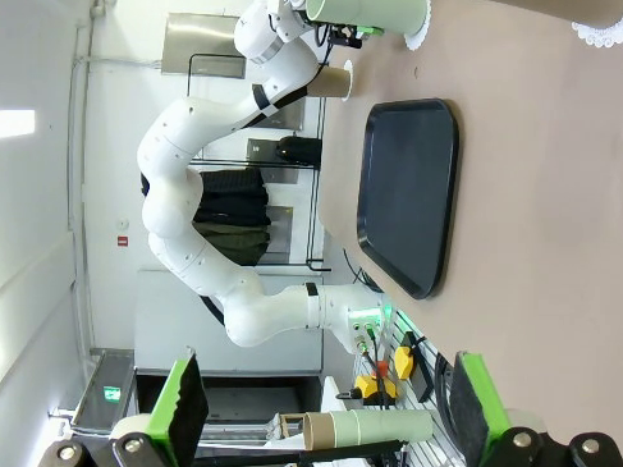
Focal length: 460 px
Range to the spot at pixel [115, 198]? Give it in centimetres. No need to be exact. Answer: ~391 cm
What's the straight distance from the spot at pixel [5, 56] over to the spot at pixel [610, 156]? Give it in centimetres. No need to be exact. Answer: ~295 cm
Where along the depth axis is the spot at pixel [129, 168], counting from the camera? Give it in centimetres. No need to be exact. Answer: ~386 cm
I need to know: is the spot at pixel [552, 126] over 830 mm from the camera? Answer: no
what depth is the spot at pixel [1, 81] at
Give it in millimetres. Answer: ~2201 mm
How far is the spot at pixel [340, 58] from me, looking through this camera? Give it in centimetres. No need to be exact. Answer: ~105 cm
